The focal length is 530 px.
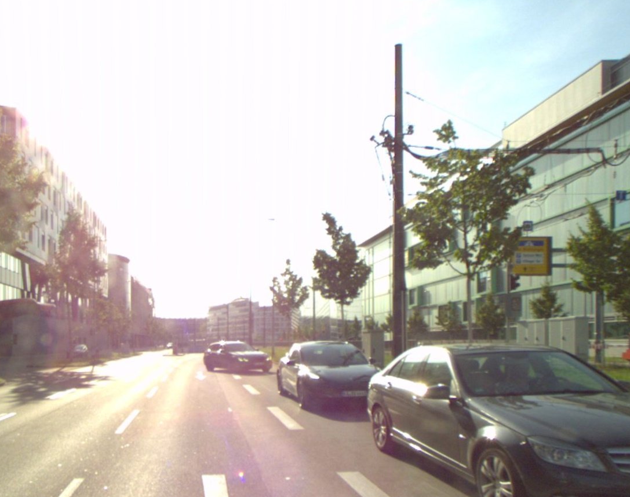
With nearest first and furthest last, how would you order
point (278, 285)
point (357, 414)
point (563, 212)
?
1. point (357, 414)
2. point (278, 285)
3. point (563, 212)

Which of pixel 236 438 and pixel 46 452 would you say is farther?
pixel 236 438

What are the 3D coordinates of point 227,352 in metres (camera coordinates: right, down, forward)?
(-4.21, 4.90, 24.60)

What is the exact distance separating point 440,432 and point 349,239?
17377 mm

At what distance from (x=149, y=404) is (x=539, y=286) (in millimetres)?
59411

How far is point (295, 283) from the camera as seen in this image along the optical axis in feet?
111

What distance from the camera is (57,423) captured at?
9719mm

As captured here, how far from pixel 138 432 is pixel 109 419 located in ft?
5.82

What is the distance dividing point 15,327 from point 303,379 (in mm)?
51267

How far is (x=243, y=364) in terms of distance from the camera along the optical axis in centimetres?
2338

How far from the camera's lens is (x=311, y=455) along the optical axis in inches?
286

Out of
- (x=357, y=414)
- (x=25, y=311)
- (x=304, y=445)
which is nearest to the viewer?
(x=304, y=445)

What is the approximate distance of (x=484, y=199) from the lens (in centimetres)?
1275

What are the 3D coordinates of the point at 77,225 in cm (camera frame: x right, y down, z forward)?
(-1750, -193, 3714)

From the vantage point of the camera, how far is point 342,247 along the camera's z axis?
22.2m

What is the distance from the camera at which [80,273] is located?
1409 inches

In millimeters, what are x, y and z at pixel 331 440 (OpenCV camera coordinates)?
(260, 3072, 8390)

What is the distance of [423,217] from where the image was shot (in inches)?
518

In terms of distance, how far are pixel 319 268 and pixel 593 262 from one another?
35.3ft

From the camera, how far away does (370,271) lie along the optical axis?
22782 millimetres

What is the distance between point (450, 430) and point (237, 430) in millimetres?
5011

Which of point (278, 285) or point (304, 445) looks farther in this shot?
point (278, 285)

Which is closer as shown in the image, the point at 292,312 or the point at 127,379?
the point at 127,379
